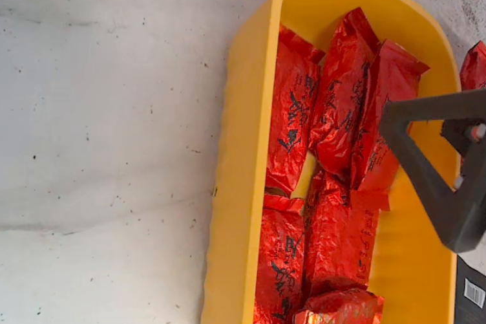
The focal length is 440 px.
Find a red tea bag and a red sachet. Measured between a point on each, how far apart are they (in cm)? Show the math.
Red tea bag: pixel (297, 68), depth ≈ 26.8 cm
Red sachet: pixel (340, 316), depth ≈ 25.6 cm
Offset across the image ≈ 14.2 cm
Depth offset = 26.8 - 25.6 = 1.2 cm
Straight-line distance = √(offset across the image² + depth offset²) = √(14.2² + 1.2²) = 14.3 cm
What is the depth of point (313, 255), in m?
0.278
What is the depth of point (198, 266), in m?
0.256
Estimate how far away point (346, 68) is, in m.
0.268
